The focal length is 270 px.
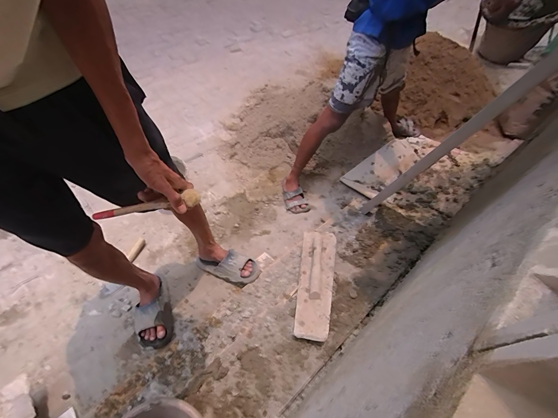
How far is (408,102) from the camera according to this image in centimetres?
177.6

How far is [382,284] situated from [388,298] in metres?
0.054

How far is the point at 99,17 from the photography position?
0.383 meters

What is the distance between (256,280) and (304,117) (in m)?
0.961

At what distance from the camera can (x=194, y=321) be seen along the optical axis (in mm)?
1036

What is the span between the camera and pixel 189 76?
86.41 inches

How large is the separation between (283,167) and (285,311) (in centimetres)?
89.2

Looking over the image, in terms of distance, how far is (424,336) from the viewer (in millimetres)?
350

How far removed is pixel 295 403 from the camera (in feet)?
2.708

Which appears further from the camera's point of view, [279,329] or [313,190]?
[313,190]

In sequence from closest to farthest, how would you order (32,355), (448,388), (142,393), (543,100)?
(448,388) → (142,393) → (32,355) → (543,100)

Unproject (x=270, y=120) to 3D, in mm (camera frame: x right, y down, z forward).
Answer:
(-50, -547, 1665)

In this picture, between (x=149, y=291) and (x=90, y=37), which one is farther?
(x=149, y=291)

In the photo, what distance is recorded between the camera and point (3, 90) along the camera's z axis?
38.2 cm

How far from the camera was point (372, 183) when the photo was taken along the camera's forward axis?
1.468 m

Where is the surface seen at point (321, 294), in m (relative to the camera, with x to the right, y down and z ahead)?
(0.158, 0.316, 1.002)

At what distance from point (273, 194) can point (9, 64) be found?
1.295m

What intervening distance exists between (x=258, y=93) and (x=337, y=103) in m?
1.045

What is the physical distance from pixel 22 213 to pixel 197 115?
1504 millimetres

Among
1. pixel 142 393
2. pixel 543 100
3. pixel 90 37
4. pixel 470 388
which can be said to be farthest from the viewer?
pixel 543 100

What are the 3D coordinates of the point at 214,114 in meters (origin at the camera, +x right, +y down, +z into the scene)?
(-0.453, -0.667, 1.899)

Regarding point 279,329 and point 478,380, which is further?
point 279,329

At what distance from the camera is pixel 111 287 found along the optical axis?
1116 millimetres
